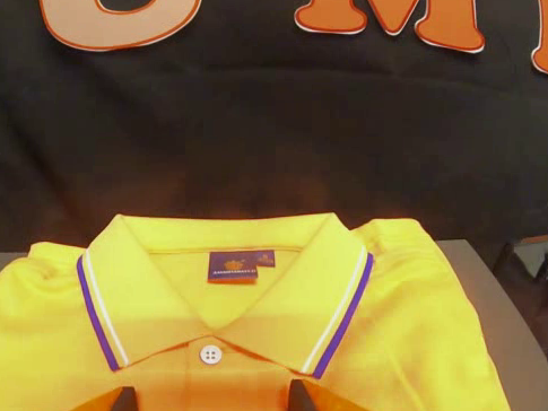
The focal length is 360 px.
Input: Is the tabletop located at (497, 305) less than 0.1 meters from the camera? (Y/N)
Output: N
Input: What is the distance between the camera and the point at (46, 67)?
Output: Approx. 52.0 centimeters
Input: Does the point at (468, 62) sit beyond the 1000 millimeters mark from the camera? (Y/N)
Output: N
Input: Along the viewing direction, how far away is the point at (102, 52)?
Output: Approx. 52.3 centimeters
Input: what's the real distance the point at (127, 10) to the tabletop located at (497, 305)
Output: Approx. 65.8 centimeters
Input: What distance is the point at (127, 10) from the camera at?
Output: Approx. 48.5 centimeters
